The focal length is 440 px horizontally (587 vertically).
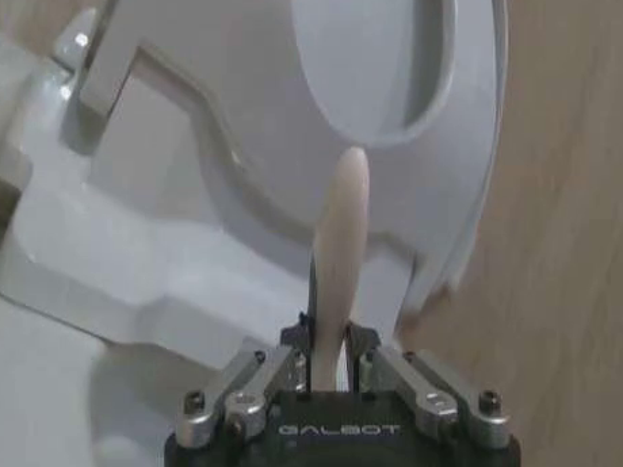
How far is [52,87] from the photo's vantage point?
0.299 m

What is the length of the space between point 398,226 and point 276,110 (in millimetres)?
163

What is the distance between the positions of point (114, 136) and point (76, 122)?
0.025 m

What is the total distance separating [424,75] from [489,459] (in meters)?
0.379

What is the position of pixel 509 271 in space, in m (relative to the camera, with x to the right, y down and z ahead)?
(0.332, 0.047, 0.735)

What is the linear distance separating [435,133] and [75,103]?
12.23 inches

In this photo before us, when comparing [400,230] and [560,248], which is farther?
[560,248]

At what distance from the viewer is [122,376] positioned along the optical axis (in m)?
0.310

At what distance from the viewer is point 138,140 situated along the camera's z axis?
1.059 ft

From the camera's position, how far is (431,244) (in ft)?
1.521

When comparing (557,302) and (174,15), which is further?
(557,302)

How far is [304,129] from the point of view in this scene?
36.7 centimetres

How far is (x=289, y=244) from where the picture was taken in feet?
1.338

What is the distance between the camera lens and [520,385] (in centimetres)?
66.9

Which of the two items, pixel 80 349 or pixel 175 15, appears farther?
pixel 175 15

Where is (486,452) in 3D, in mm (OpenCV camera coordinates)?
(47, 44, 119)

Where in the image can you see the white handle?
(339,238)

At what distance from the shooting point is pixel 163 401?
1.106 feet
